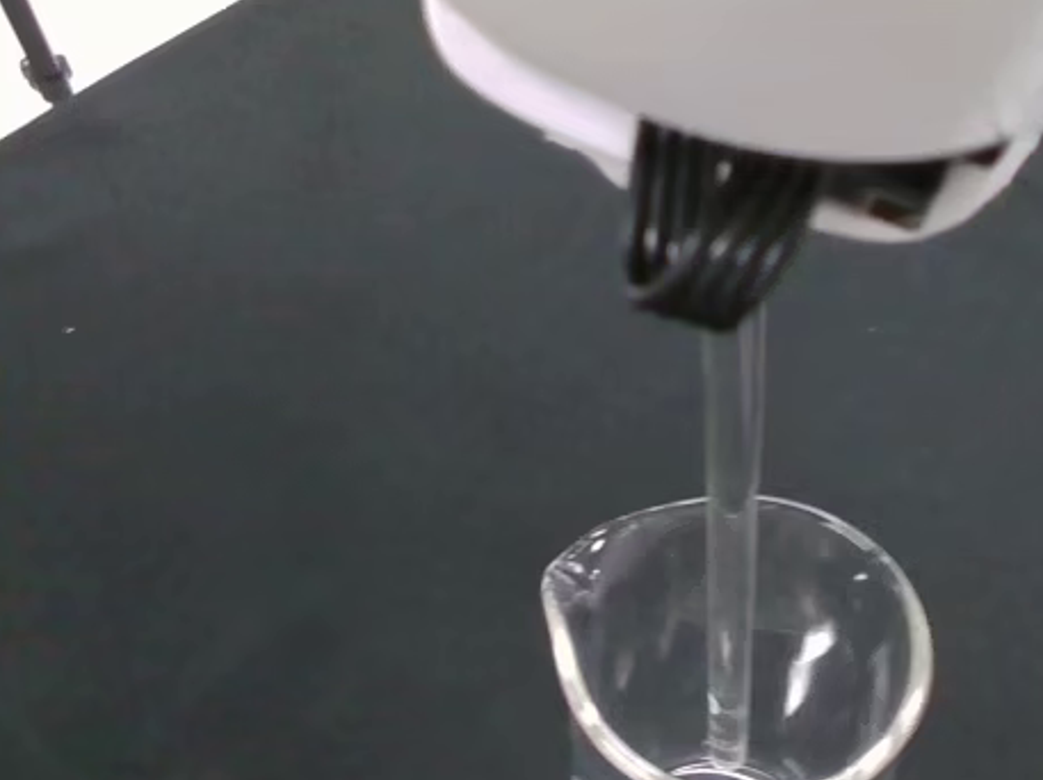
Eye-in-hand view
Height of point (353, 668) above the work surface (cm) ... 0.0
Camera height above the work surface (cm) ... 30.7
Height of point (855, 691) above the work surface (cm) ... 7.4
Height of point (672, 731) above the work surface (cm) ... 3.6
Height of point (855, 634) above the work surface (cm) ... 8.2
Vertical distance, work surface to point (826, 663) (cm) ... 7.0
